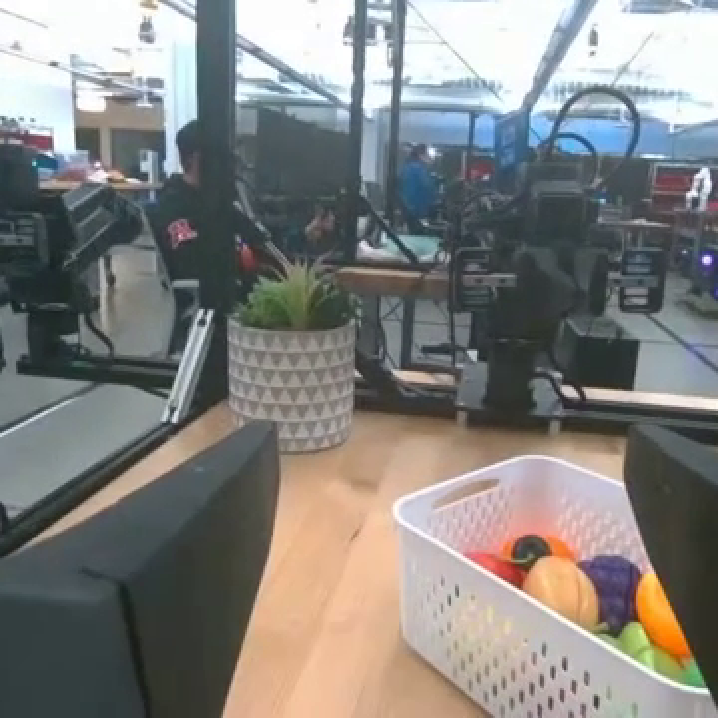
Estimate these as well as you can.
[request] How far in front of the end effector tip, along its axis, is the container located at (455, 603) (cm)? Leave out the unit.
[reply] 17.3
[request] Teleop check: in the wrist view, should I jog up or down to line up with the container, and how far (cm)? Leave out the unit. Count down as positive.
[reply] 18.4
